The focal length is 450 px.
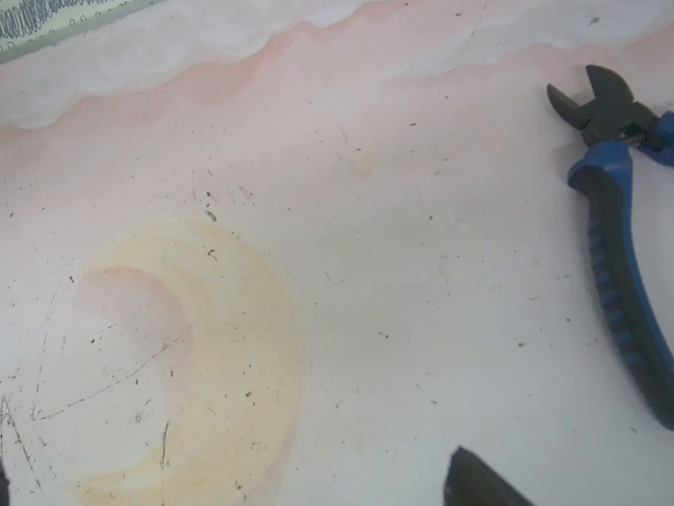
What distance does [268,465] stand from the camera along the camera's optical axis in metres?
0.209

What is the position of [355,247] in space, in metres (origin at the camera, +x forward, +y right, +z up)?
(0.244, 0.007, 0.003)

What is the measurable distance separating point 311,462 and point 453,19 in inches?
9.74

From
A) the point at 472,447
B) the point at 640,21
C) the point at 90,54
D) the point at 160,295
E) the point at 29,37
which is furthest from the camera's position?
the point at 29,37

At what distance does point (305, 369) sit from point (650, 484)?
5.12 inches

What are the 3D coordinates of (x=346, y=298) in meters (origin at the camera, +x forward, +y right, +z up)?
(0.235, 0.002, -0.021)

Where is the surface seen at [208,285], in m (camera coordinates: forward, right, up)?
(0.240, -0.071, -0.017)

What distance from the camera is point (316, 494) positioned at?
0.672ft

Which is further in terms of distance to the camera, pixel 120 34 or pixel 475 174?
pixel 120 34

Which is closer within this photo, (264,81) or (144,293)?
(144,293)

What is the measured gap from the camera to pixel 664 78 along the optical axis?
0.873 ft

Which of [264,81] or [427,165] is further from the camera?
[264,81]

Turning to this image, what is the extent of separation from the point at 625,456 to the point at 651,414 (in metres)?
0.019

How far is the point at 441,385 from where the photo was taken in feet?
0.720

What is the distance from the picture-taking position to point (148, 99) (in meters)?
0.292

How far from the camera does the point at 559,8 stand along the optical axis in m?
0.288

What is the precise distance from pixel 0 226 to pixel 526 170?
32.0 centimetres

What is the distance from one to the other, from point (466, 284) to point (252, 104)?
159mm

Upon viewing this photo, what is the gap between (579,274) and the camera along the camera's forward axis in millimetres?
234

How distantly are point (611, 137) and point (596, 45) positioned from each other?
69 millimetres

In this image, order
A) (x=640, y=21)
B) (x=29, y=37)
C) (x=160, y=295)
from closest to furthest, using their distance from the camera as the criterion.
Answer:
(x=160, y=295), (x=640, y=21), (x=29, y=37)

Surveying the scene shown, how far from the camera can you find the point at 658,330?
0.206 m

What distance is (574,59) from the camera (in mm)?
275
